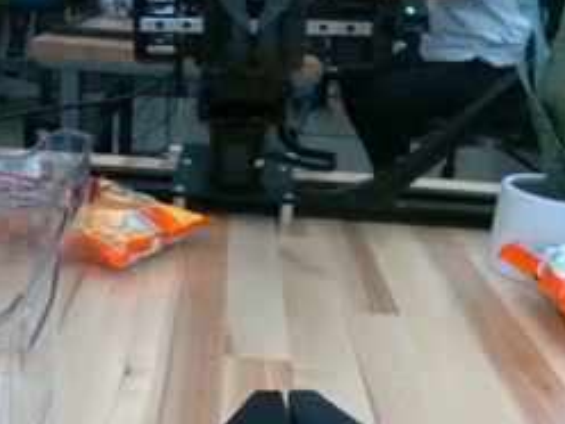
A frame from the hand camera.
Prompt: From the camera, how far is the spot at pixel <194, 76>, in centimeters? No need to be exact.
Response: 60

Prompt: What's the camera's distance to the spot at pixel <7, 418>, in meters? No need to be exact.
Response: 0.37

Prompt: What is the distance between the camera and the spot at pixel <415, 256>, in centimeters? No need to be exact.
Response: 71

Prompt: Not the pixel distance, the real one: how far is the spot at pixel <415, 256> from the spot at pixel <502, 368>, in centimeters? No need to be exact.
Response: 21

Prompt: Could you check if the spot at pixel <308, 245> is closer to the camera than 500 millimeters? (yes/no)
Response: No.

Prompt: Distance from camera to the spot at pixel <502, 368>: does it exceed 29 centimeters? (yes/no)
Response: Yes.

